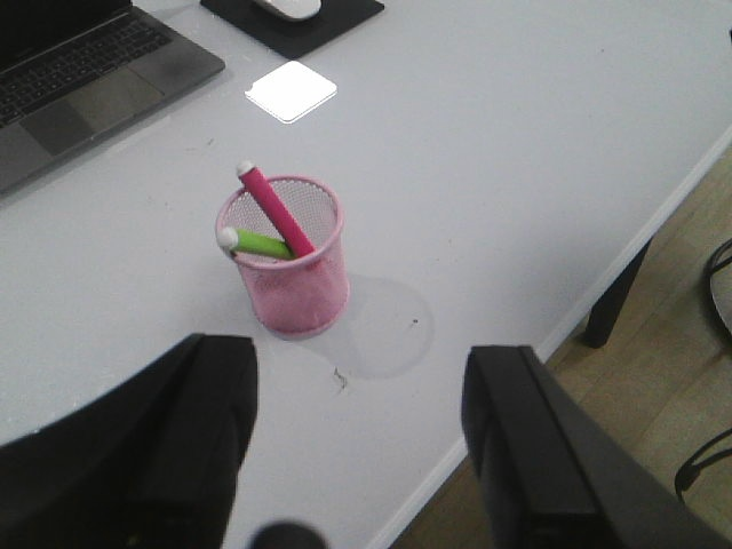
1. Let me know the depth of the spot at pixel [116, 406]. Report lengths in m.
0.085
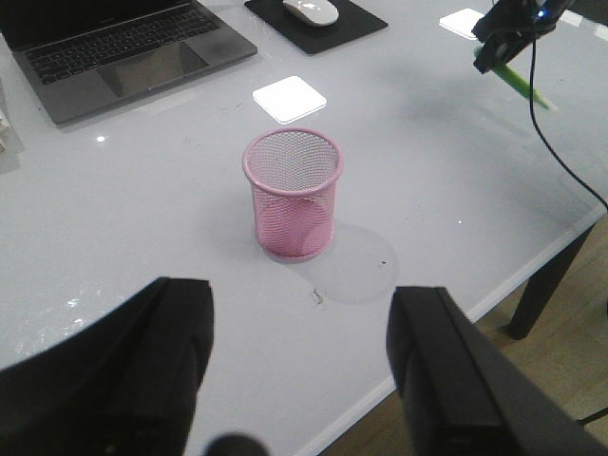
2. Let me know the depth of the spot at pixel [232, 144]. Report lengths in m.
0.574
